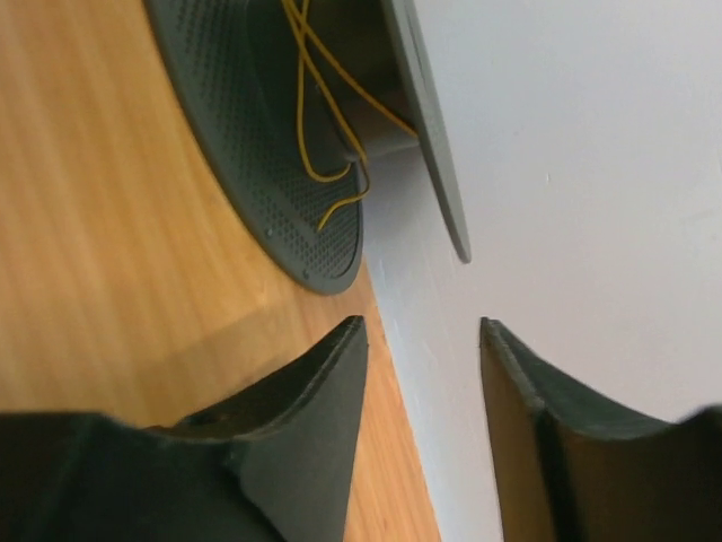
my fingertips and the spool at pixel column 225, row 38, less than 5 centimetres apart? No
